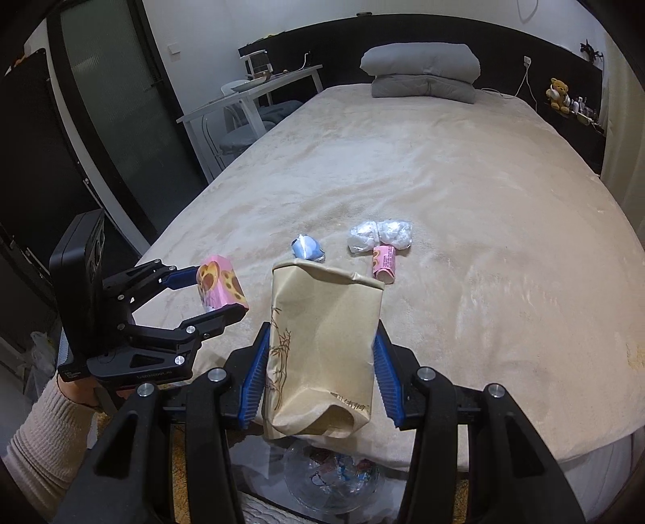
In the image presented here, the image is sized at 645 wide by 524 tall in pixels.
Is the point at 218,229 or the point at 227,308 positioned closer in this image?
the point at 227,308

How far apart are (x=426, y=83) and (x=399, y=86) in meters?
0.156

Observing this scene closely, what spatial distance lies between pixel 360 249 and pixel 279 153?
1.841 feet

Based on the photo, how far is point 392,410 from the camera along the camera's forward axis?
0.230ft

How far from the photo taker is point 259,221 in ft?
1.726

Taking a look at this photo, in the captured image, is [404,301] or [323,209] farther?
[323,209]

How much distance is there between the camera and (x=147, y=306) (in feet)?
1.451

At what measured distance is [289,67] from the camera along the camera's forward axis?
1.509 meters

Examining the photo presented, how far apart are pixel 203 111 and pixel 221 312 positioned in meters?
1.363

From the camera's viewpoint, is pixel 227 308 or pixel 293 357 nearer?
pixel 293 357

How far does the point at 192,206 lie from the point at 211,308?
23.93 inches

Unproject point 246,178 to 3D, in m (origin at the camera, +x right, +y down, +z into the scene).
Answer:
(-0.222, -0.273, 0.702)

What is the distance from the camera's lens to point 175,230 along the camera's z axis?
59.7 centimetres

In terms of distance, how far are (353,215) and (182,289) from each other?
36.3 cm

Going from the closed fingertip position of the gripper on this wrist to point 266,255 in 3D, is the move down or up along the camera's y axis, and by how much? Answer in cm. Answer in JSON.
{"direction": "up", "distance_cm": 5.8}

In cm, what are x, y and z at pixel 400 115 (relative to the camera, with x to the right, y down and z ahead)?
(34.0, -63.5, 84.9)

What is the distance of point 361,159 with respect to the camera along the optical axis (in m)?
0.630

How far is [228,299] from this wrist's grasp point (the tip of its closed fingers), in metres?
0.096

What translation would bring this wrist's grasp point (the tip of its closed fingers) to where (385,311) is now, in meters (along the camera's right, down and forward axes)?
(0.091, 0.024, 0.202)

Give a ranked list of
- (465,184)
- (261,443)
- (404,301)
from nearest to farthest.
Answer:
(404,301), (465,184), (261,443)

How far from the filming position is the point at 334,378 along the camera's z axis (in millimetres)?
98

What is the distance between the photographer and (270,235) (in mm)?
481

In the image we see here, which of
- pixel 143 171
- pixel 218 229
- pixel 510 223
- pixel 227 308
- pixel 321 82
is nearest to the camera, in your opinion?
pixel 227 308

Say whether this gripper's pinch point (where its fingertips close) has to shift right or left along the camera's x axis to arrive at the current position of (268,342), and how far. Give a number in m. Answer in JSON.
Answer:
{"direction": "left", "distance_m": 0.023}

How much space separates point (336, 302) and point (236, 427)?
0.210 ft

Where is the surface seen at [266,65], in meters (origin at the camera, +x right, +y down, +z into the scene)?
(-0.359, -1.368, 1.236)

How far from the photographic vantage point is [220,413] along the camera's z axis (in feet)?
0.204
